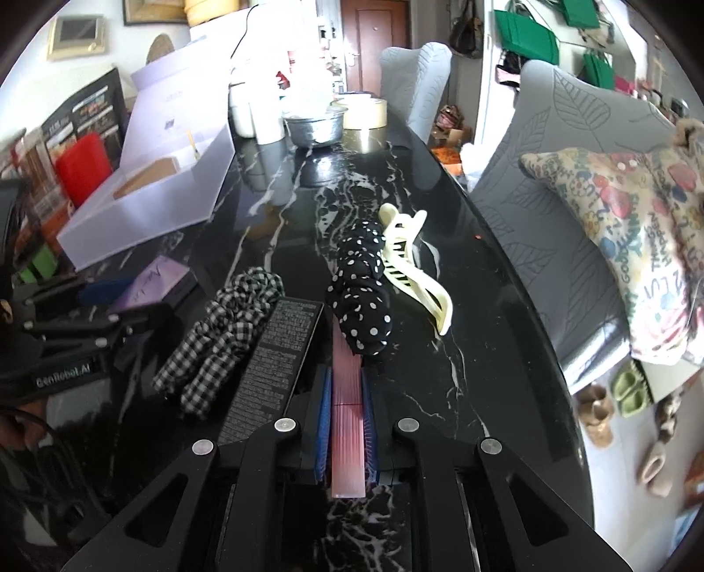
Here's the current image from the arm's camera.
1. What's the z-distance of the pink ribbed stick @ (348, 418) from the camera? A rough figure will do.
0.10m.
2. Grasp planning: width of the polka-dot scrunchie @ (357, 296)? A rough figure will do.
0.03m.
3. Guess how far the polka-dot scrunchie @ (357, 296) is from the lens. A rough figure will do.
0.12m.
